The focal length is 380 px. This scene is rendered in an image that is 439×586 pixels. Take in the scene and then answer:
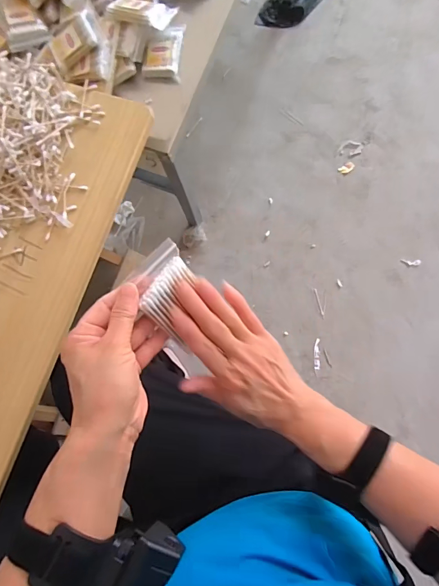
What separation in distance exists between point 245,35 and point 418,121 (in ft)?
1.794

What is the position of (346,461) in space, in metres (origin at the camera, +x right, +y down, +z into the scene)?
(0.109, 0.144, 0.320)

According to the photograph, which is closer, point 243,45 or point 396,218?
point 396,218

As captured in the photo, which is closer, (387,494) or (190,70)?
(387,494)

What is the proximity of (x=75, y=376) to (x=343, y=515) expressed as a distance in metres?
0.318

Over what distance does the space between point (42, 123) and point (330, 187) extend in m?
0.715

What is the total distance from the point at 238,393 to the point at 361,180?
0.832 metres

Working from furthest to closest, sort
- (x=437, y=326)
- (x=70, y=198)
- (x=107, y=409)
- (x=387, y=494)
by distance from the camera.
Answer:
(x=437, y=326) > (x=70, y=198) > (x=387, y=494) > (x=107, y=409)

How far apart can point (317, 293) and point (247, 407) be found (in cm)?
66.5

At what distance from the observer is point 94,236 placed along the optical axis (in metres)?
0.519

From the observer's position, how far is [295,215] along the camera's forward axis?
99.4 cm

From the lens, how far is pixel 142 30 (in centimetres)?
57.3

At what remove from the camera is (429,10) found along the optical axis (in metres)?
1.049

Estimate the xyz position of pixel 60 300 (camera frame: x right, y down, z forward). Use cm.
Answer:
(-21.6, 1.0, 51.2)

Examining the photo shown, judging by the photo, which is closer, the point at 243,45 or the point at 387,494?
the point at 387,494

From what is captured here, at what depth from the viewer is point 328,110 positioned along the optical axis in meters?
1.016

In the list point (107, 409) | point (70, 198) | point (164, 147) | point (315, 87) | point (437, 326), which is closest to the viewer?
point (107, 409)

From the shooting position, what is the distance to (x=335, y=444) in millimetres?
326

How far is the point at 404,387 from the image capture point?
89.1 cm

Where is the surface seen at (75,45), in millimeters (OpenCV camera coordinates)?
(-213, -365, 557)

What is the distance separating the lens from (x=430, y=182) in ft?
3.237

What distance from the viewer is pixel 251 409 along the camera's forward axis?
0.344m

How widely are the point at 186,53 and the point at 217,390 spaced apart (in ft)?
1.793
